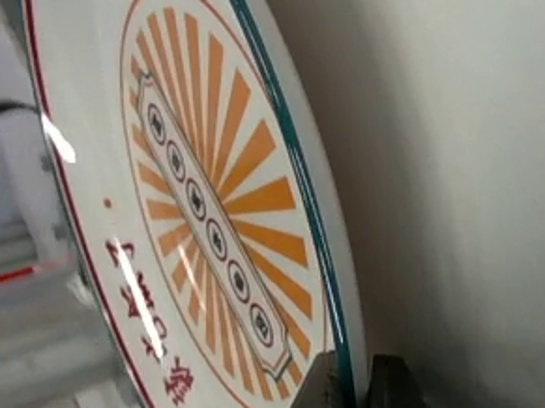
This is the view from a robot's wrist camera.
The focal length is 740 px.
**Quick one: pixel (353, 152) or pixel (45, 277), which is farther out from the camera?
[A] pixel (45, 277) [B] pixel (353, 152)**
[A]

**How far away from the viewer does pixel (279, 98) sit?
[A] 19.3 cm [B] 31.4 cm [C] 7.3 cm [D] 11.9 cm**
[D]

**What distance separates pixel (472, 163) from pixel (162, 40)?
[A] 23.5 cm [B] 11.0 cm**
[B]

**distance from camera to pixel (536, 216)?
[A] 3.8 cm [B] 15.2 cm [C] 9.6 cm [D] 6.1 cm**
[C]

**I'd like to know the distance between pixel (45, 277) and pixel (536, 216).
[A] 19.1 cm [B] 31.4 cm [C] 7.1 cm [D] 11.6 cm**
[B]

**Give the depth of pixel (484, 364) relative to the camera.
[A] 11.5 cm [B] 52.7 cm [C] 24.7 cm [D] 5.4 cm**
[A]

